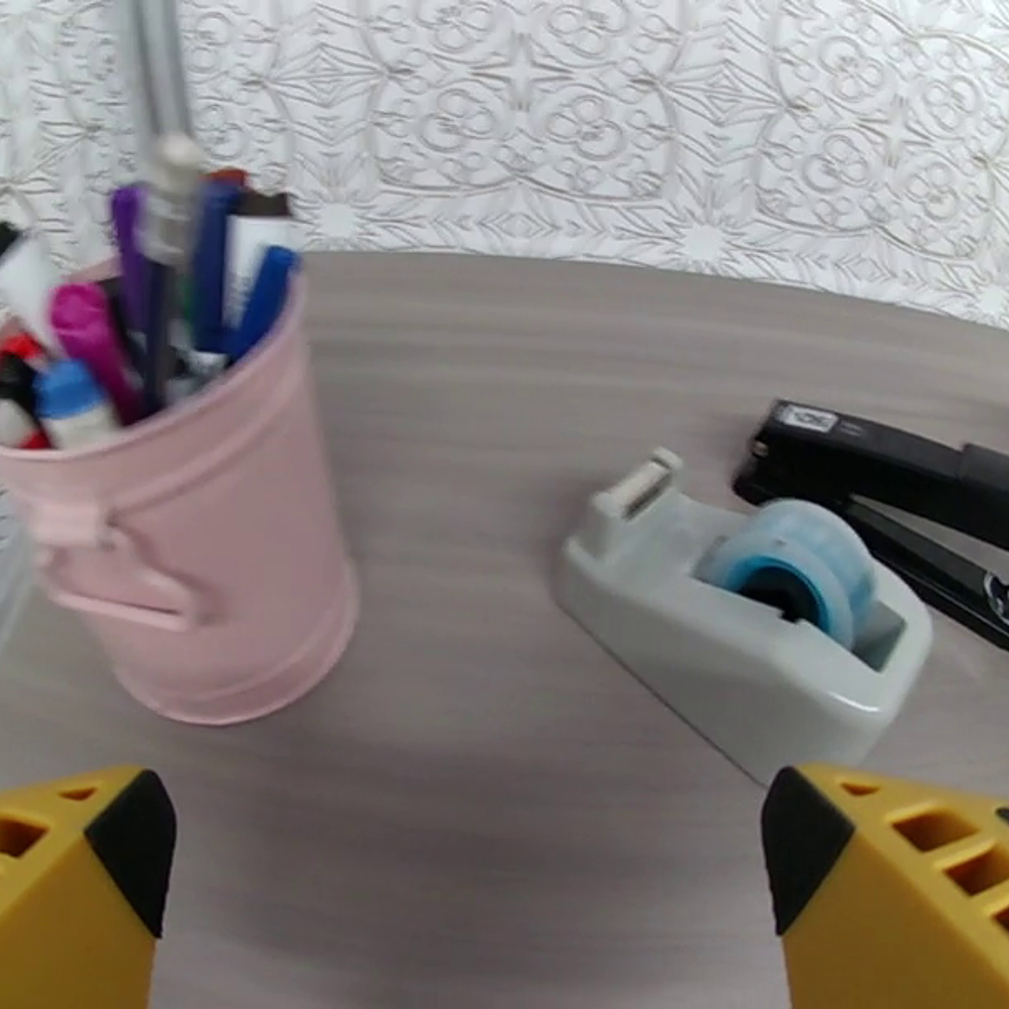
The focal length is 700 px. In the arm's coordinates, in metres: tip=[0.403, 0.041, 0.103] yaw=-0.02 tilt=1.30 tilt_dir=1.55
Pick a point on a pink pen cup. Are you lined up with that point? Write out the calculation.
Pink pen cup: at (199, 548)
Spot straight below the gripper: (457, 937)
Error right in the image ≈ -0.057 m
Error up in the image ≈ 0.067 m
Image right, in the arm's axes = (cos(yaw), sin(yaw)) = (cos(-0.02), sin(-0.02)) = (1.000, -0.020)
Image up, in the arm's axes = (-sin(yaw), cos(yaw)) = (0.020, 1.000)
Move = error right × image right + error up × image up = -0.057 × (1.000, -0.020) + 0.067 × (0.020, 1.000) = (-0.056, 0.068) m
Target = tip + move = (0.403, 0.041) + (-0.056, 0.068) = (0.347, 0.109) m
Distance to move = √((-0.056)² + 0.068²) = 0.088 m
Lined up (within 0.02 m)? 0.088 ≥ 0.02, so no
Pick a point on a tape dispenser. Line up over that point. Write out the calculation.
Tape dispenser: at (739, 624)
Spot straight below the gripper: (457, 937)
Error right in the image ≈ 0.075 m
Error up in the image ≈ 0.068 m
Image right, in the arm's axes = (cos(yaw), sin(yaw)) = (cos(-0.02), sin(-0.02)) = (1.000, -0.020)
Image up, in the arm's axes = (-sin(yaw), cos(yaw)) = (0.020, 1.000)
Move = error right × image right + error up × image up = 0.075 × (1.000, -0.020) + 0.068 × (0.020, 1.000) = (0.076, 0.067) m
Target = tip + move = (0.403, 0.041) + (0.076, 0.067) = (0.479, 0.108) m
Distance to move = √(0.076² + 0.067²) = 0.101 m
Lined up to begin with (within 0.02 m)? 0.101 ≥ 0.02, so no
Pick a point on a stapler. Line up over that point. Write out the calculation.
Stapler: at (921, 505)
Spot straight below the gripper: (457, 937)
Error right in the image ≈ 0.173 m
Error up in the image ≈ 0.117 m
Image right, in the arm's axes = (cos(yaw), sin(yaw)) = (cos(-0.02), sin(-0.02)) = (1.000, -0.020)
Image up, in the arm's axes = (-sin(yaw), cos(yaw)) = (0.020, 1.000)
Move = error right × image right + error up × image up = 0.173 × (1.000, -0.020) + 0.117 × (0.020, 1.000) = (0.175, 0.114) m
Target = tip + move = (0.403, 0.041) + (0.175, 0.114) = (0.578, 0.155) m
Distance to move = √(0.175² + 0.114²) = 0.209 m
Lined up to begin with (within 0.02 m)? 0.209 ≥ 0.02, so no
